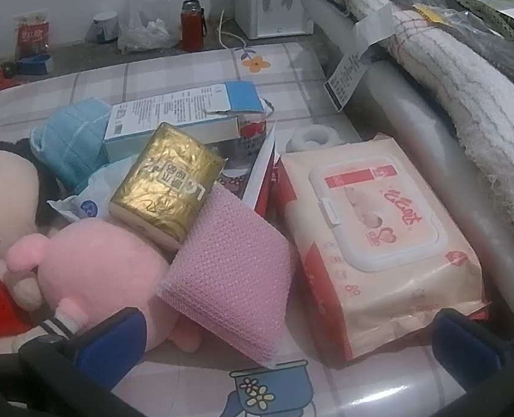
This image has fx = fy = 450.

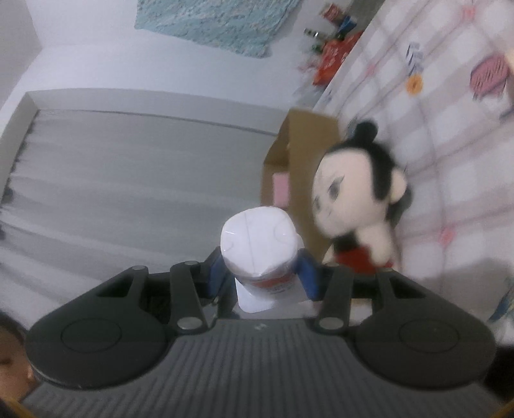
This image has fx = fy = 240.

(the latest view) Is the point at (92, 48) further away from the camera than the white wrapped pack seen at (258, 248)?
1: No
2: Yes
2
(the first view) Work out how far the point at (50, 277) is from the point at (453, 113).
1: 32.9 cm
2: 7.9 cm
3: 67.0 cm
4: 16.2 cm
1
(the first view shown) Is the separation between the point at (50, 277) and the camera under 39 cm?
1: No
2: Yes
2
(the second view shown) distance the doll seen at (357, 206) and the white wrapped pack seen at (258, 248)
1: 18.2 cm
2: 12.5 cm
1
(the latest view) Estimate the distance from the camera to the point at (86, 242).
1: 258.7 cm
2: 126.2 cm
2
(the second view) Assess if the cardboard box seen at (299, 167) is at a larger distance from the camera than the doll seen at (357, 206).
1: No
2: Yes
2
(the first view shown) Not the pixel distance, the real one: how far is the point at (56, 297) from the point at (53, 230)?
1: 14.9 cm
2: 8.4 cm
2
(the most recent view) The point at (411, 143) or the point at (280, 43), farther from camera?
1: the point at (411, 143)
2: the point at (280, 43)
2
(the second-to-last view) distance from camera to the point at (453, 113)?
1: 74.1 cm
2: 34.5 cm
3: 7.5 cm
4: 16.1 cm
2
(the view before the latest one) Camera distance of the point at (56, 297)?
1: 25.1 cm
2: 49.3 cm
1
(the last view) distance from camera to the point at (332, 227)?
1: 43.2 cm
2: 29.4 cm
2
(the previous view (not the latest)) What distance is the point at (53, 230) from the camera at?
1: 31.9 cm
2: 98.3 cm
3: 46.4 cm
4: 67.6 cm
1
